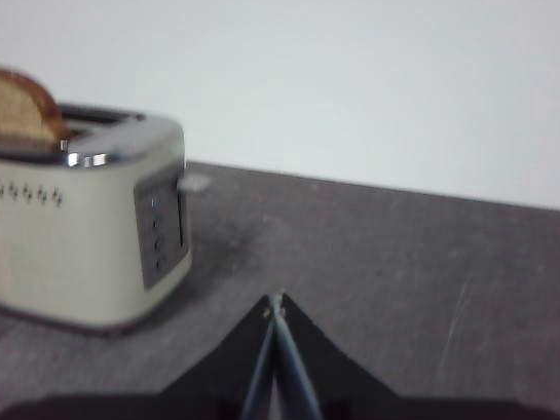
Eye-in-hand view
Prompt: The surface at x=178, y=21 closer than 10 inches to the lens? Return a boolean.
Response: False

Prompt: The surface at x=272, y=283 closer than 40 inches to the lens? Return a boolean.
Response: True

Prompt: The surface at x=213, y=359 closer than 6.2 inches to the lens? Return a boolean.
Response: True

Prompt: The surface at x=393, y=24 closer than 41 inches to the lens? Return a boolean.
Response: True

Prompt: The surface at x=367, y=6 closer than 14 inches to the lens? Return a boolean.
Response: False

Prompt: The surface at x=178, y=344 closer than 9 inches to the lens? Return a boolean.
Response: False

